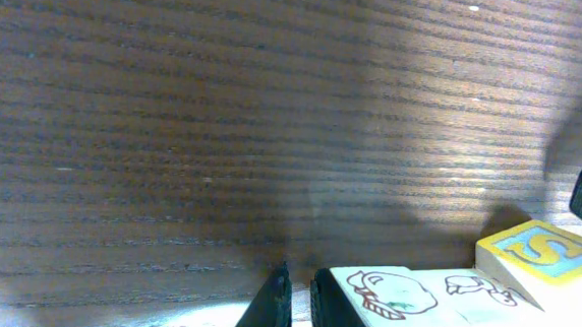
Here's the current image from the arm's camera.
Input: How far does the yellow-bordered block at (x=546, y=255) sit from the red-faced block at (x=396, y=302)? (Unit: centimeters) Tell me briefly.
Output: Around 5.5 cm, point to point.
Input: how far apart the surface at (x=432, y=279) and the surface at (x=199, y=283)
(Unit: centimeters) Tell me briefly.
Output: Around 7.0 cm.
Input: Please verify whether the lens is less than 20 cm from the red-faced block at (x=396, y=302).
Output: yep
